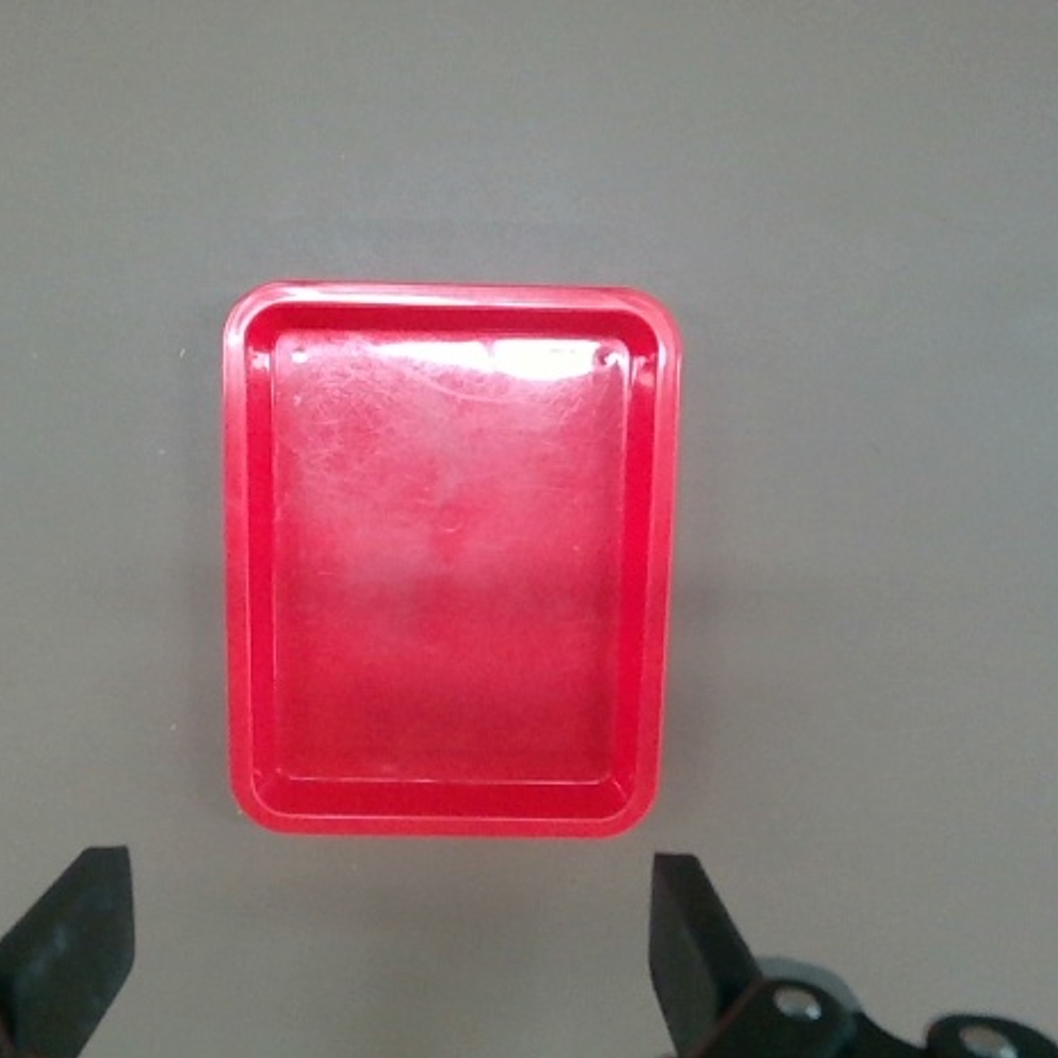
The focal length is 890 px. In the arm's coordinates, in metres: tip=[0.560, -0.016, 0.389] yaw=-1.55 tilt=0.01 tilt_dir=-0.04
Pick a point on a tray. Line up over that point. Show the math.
Tray: pixel (448, 562)
Where the gripper would land: (436, 578)
Error right in the picture ≈ 0.007 m
Error up in the picture ≈ 0.010 m
Picture right, in the arm's axes = (cos(yaw), sin(yaw)) = (cos(-1.55), sin(-1.55)) = (0.021, -1.000)
Picture up, in the arm's axes = (-sin(yaw), cos(yaw)) = (1.000, 0.021)
Move = error right × picture right + error up × picture up = 0.007 × (0.021, -1.000) + 0.010 × (1.000, 0.021) = (0.010, -0.007) m
Target = tip + move = (0.560, -0.016) + (0.010, -0.007) = (0.570, -0.023) m
Length of the move = √(0.010² + (-0.007)²) = 0.012 m
Lined up before moving (within 0.02 m)? 0.012 < 0.02, so yes
